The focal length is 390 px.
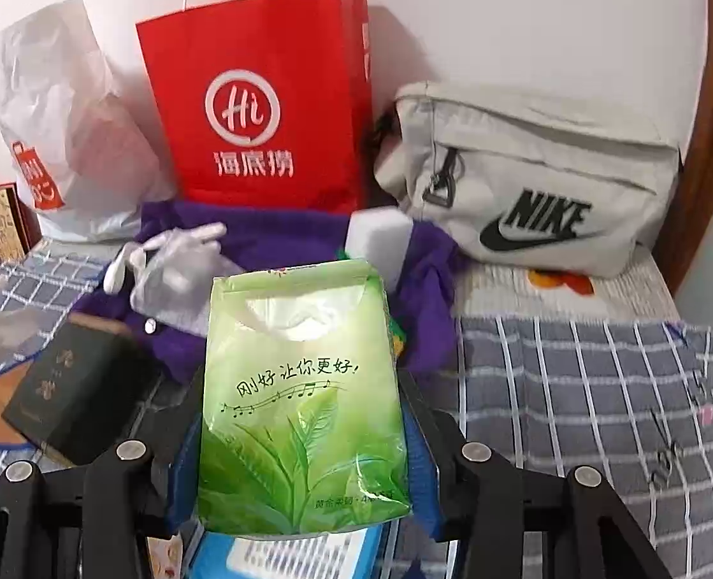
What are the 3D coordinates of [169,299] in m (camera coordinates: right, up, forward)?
(-0.178, -0.010, 0.348)

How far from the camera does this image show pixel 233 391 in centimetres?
9.4

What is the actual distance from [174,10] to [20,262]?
0.423m

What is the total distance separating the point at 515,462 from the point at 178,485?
247 mm

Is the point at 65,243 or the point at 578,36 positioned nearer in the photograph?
the point at 578,36

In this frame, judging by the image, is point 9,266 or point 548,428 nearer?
point 548,428

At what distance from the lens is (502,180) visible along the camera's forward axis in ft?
1.155

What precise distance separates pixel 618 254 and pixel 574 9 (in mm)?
290

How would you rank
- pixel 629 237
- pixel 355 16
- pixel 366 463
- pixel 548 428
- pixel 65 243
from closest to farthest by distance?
pixel 366 463, pixel 548 428, pixel 355 16, pixel 629 237, pixel 65 243

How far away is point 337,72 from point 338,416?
328mm

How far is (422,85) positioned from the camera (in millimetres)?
343

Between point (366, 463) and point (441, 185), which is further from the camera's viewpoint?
point (441, 185)

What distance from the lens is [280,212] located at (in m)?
0.427

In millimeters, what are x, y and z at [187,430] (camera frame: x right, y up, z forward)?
(-38, -33, 81)

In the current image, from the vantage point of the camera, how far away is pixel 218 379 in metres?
0.096

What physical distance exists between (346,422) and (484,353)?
0.843 feet

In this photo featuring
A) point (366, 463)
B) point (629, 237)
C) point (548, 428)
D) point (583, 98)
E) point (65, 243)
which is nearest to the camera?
point (366, 463)

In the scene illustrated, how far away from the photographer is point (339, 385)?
9.8 centimetres

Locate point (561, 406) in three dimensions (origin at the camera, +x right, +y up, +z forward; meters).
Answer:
(0.173, -0.097, 0.287)

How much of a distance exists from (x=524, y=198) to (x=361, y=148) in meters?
0.179

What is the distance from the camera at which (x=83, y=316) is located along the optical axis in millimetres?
278

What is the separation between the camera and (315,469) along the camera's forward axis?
8.7 centimetres

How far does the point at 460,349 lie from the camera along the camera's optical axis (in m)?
0.331
